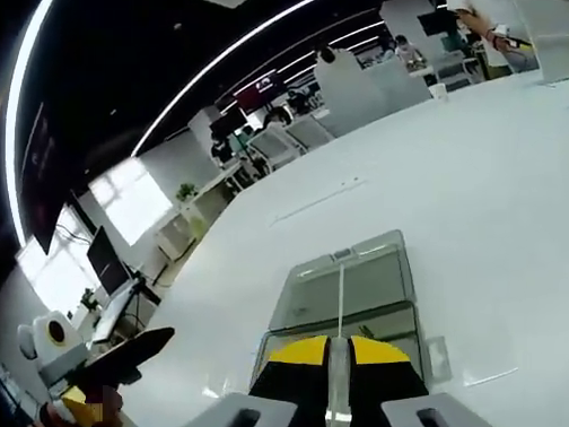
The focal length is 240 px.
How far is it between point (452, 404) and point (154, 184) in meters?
6.002

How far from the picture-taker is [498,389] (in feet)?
0.273

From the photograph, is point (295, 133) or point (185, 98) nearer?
point (295, 133)

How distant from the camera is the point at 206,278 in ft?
2.064

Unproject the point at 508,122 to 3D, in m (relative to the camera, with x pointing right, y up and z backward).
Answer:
(0.500, 0.234, -0.340)

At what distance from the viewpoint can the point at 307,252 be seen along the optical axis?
0.419m

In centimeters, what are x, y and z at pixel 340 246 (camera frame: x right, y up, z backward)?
(8.9, -5.3, -37.1)

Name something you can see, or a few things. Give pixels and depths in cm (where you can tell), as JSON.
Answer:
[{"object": "white worktop", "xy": [515, 216], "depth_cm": 18.6}, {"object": "clear transparent plastic fixture", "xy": [348, 301]}]

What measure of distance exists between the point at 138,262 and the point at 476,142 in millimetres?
5235

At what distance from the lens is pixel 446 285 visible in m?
0.196

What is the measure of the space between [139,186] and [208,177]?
1997 millimetres

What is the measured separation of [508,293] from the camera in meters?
0.136

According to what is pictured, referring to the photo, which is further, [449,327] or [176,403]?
[176,403]

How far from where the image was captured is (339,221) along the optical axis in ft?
1.442

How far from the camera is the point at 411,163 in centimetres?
45.9

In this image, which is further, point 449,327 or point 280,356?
point 449,327

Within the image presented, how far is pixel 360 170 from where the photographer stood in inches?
23.32

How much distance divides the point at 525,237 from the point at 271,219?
594 mm
